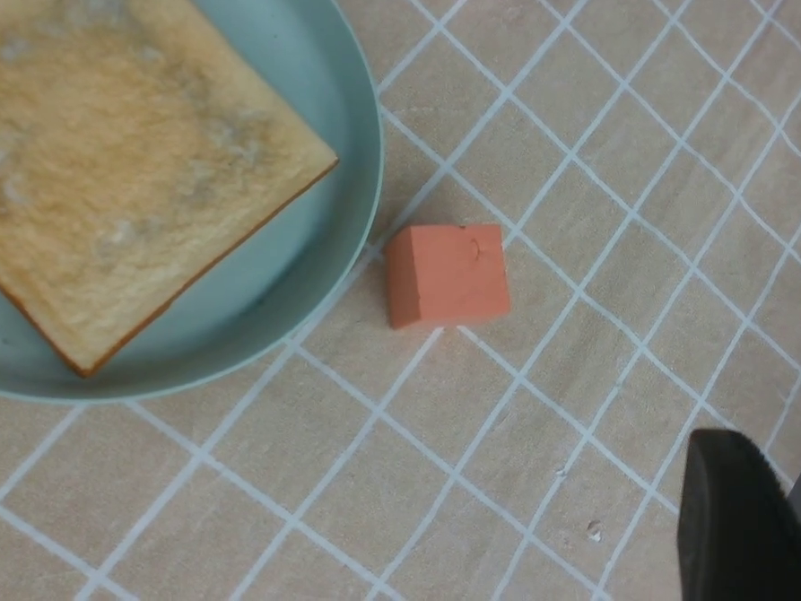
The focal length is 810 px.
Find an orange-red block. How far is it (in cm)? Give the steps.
Pixel: (446, 256)
Endpoints: (386, 278), (504, 271)
Size in pixels = sqrt((504 - 386)^2 + (278 - 271)^2) = 118 px
Physical size ≈ 4.5 cm
Distance from the camera = focal length * physical size / size in pixels = 810 * 4.5 / 118 = 30.9 cm
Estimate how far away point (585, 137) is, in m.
0.369
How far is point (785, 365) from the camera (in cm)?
39.5
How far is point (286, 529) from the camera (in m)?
0.288
